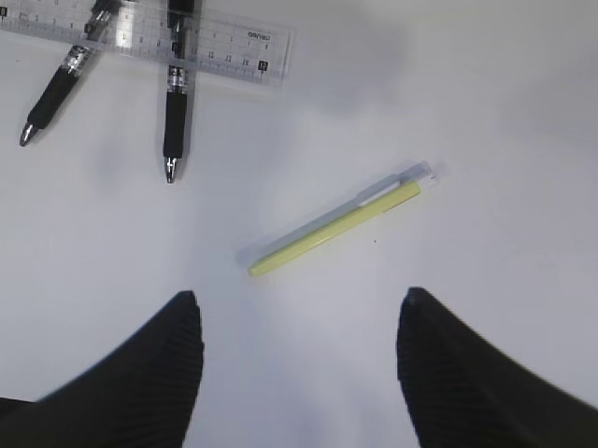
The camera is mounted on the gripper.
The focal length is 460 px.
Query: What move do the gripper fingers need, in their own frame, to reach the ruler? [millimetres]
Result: 26 to the left; 47 up; 175 forward
